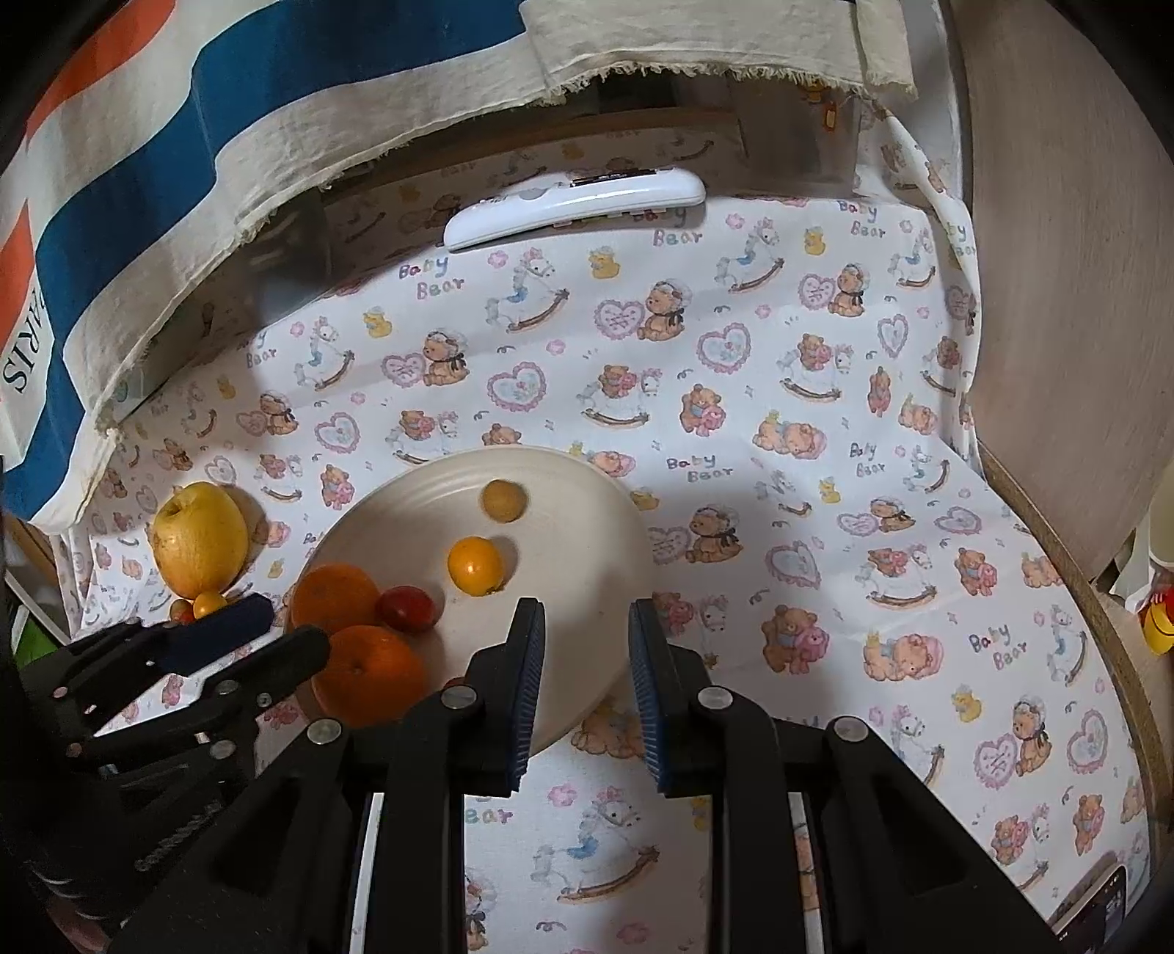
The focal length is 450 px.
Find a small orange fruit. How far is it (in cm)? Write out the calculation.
Position in the image: (475, 561)
Endpoints: (465, 538), (486, 595)
Size in the image = √((486 − 465)² + (595 − 538)²) = 61 px
Actual size ≈ 2.9 cm
Depth = focal length × actual size ÷ size in the image = 450 × 2.9 ÷ 61 = 21.4 cm
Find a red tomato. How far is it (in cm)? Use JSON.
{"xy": [405, 607], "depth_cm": 19.6}
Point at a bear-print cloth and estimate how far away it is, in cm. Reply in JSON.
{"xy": [764, 365], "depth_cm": 26.6}
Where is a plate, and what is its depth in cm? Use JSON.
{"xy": [577, 551], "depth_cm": 22.6}
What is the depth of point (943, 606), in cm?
17.2
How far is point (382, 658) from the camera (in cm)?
16.1
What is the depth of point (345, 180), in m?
0.271
